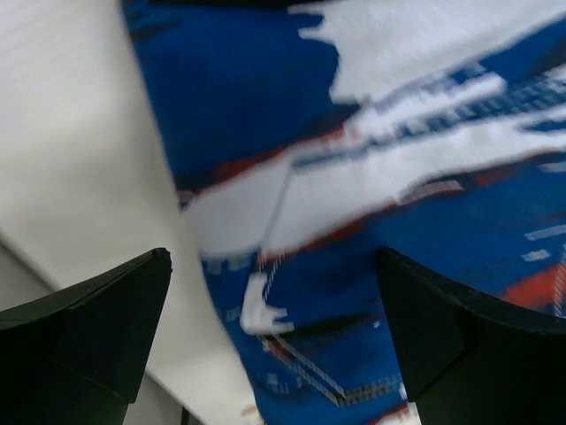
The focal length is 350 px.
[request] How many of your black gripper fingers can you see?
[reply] Two fingers
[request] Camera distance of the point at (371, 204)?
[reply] Close to 0.135 m.
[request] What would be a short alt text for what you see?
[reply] Blurry blue, white and red cloth
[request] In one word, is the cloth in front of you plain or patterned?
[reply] Patterned
